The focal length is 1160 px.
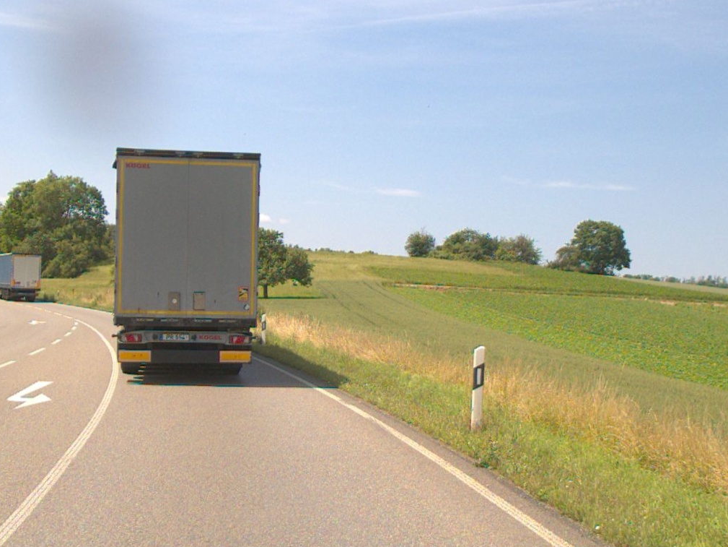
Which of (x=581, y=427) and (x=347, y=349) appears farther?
(x=347, y=349)

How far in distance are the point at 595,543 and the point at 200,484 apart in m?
3.50

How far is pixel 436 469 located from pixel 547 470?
1.00 meters

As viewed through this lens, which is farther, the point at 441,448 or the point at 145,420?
the point at 145,420

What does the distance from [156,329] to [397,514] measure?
14.8m

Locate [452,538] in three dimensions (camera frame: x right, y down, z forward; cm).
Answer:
(58, 166, 765)

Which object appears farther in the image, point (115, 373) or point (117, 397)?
point (115, 373)

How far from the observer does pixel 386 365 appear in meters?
23.7

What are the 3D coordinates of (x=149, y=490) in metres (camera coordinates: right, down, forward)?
(-1.72, 1.66, 9.28)

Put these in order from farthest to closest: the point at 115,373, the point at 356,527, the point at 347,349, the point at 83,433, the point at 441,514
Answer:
the point at 347,349, the point at 115,373, the point at 83,433, the point at 441,514, the point at 356,527

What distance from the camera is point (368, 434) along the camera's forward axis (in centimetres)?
1345

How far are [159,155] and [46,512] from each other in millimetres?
12197

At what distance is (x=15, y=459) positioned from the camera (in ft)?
35.9

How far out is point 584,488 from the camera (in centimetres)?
940

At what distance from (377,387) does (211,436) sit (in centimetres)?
689

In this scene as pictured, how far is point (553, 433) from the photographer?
14517 millimetres

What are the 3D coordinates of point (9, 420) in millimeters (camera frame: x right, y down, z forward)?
(-4434, 1741, 14332)

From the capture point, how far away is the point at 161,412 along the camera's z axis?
51.2ft

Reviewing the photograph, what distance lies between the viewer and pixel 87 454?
37.5ft

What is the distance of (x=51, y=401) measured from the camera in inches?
670

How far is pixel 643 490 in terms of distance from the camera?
943 cm

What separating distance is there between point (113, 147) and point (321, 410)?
245 inches

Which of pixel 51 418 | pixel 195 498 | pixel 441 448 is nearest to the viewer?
pixel 195 498
